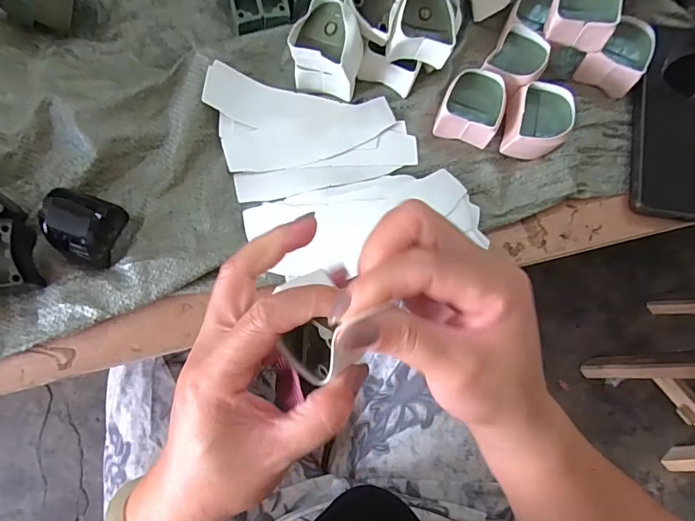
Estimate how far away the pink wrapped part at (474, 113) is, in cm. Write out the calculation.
Edges: (486, 70), (462, 141)
Physical size ≈ 5.8 cm
Apparent size = sqrt((486 - 462)^2 + (141 - 70)^2) = 75 px
Focal length ≈ 450 px
Distance = focal length * physical size / apparent size = 450 * 5.8 / 75 = 34.8 cm
